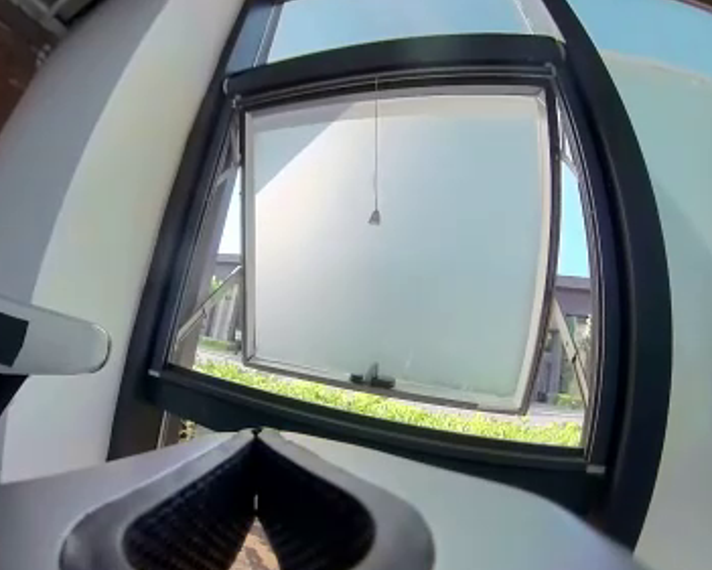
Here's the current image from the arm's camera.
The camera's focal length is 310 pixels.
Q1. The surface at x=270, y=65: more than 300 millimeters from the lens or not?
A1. yes

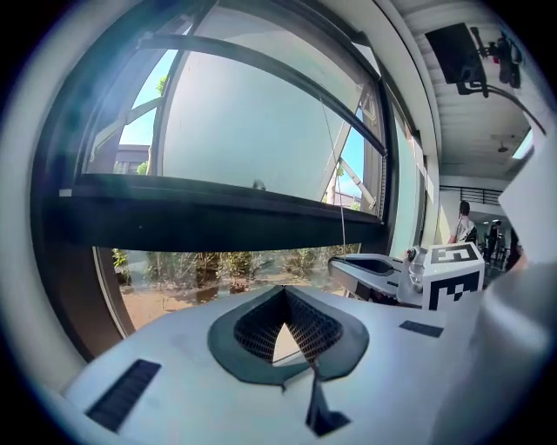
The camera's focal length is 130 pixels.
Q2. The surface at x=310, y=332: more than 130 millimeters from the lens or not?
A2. no

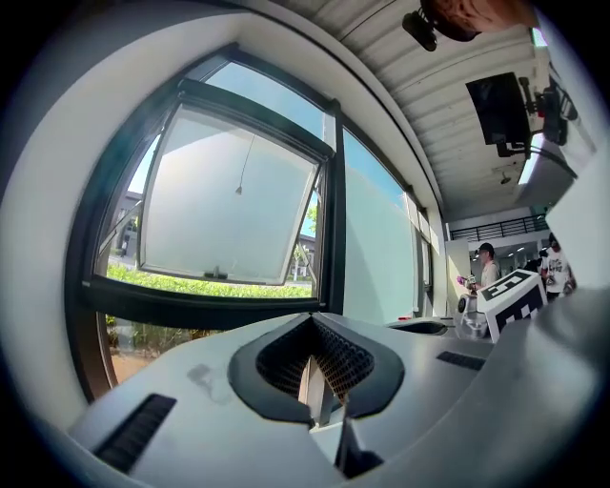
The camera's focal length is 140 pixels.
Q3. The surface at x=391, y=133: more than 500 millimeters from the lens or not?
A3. yes

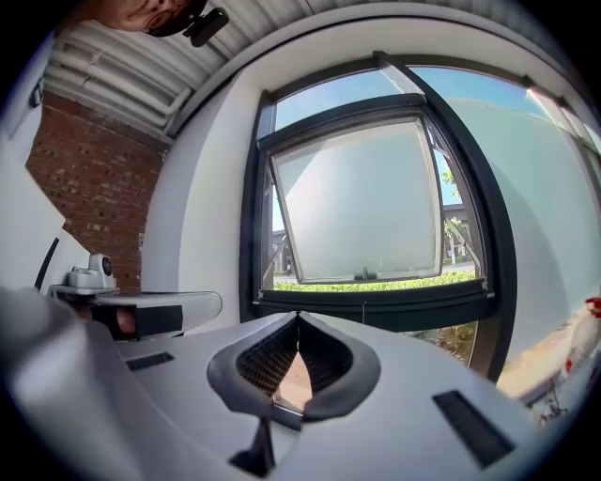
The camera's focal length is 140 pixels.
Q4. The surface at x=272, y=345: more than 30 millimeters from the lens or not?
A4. yes

